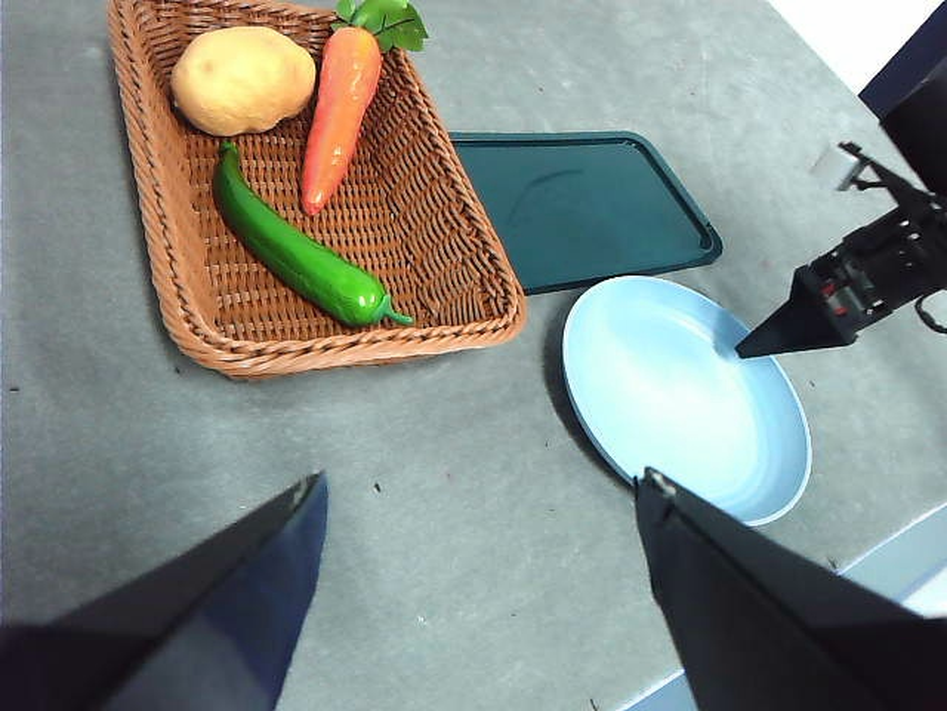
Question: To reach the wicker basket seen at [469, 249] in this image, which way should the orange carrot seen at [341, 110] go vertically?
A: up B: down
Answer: B: down

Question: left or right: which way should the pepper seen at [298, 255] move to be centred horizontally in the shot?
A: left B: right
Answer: B: right

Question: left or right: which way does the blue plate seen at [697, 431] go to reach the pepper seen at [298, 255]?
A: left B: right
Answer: A: left

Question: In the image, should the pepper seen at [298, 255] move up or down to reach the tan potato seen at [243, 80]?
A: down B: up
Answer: B: up

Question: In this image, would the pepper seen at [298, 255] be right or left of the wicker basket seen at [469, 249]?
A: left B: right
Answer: A: left

